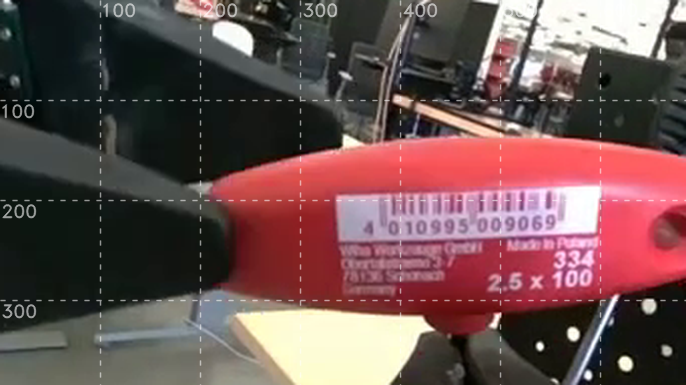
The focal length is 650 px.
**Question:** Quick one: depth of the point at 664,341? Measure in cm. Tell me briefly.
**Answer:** Somewhere near 23 centimetres.

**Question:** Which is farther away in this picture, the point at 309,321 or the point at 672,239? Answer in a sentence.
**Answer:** I think the point at 309,321.

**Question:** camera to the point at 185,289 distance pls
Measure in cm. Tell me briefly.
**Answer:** Around 9 centimetres.

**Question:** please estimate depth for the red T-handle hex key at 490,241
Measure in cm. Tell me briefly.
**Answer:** About 8 centimetres.

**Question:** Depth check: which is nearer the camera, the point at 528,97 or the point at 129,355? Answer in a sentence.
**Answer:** I'd say the point at 129,355.

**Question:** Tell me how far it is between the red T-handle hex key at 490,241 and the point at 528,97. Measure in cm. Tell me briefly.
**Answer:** approx 415 centimetres

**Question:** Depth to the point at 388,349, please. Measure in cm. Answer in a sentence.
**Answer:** I'd say 92 centimetres.

